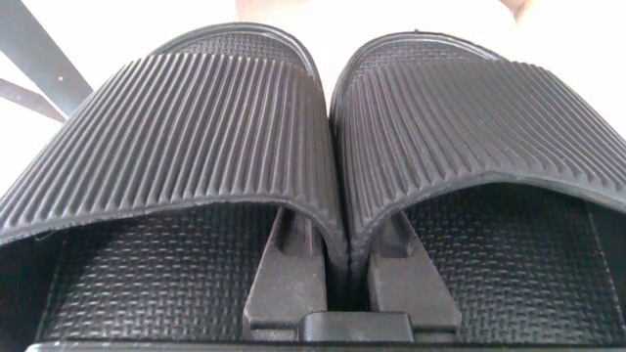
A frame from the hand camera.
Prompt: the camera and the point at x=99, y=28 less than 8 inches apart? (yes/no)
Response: no

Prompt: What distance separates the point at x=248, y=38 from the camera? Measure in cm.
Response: 15.6 centimetres

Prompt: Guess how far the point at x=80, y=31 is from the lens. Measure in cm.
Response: 40.2 centimetres

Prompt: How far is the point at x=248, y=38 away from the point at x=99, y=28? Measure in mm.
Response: 341 millimetres

